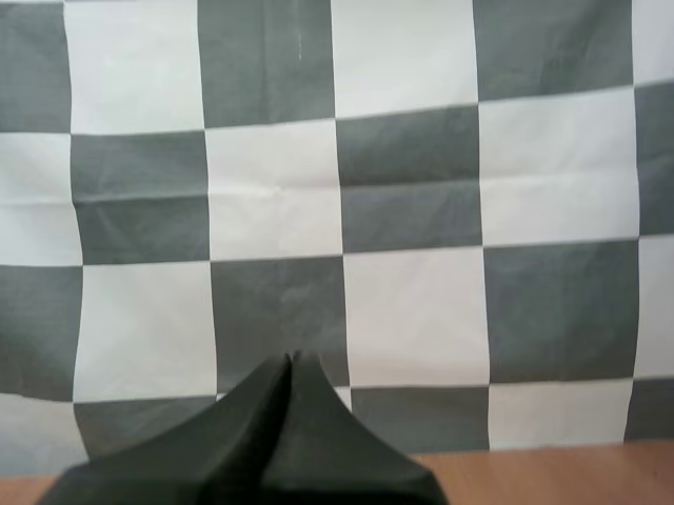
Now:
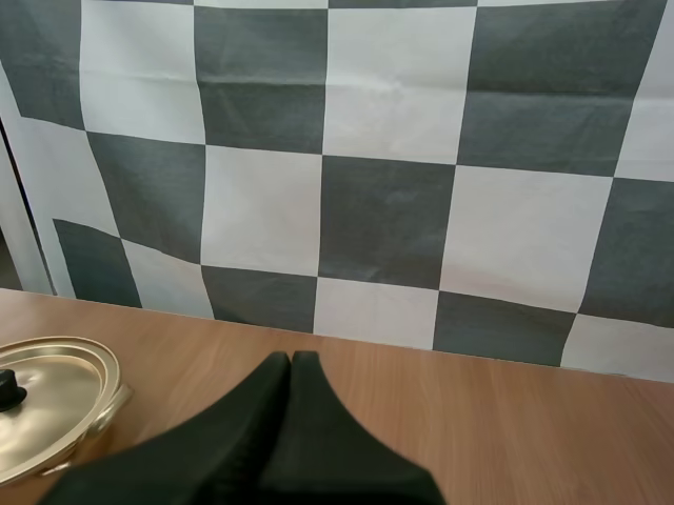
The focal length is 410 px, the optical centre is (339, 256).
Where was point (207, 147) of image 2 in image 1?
[85, 268]
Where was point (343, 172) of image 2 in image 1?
[233, 276]
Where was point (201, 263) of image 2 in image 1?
[74, 400]
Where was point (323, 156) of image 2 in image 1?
[211, 262]
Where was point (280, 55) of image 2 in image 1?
[161, 172]
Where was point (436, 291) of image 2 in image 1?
[347, 389]
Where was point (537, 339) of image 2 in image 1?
[459, 422]
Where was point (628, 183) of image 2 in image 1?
[496, 251]
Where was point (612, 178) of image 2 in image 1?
[482, 248]
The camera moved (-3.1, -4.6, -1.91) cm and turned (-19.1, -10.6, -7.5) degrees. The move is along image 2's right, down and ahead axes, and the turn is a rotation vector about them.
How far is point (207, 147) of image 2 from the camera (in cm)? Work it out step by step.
Same point in image 1: (85, 268)
Lens distortion: small
With the camera's turn undone = (85, 268) rotated by (19.1, 10.6, 7.5) degrees = (179, 105)
Parallax in y = 105 − 147 = -42 px
Pixels from centre = 105 − 256 = -151 px
Depth = (focal length × move down − pixels from centre × move ahead) ÷ parallax = (410 × (-4.6) − (-151) × (-1.91)) ÷ (-42) = (-1886 − 288.41) ÷ (-42) = -2174.41 ÷ (-42) = 51.8 cm
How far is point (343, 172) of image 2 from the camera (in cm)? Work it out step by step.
Same point in image 1: (233, 276)
Lens distortion: small
With the camera's turn undone = (233, 276) rotated by (19.1, 10.6, 7.5) degrees = (316, 128)
Parallax in y = 128 − 172 = -44 px
Pixels from centre = 128 − 256 = -128 px
Depth = (focal length × move down − pixels from centre × move ahead) ÷ parallax = (410 × (-4.6) − (-128) × (-1.91)) ÷ (-44) = (-1886 − 244.48) ÷ (-44) = -2130.48 ÷ (-44) = 48.4 cm
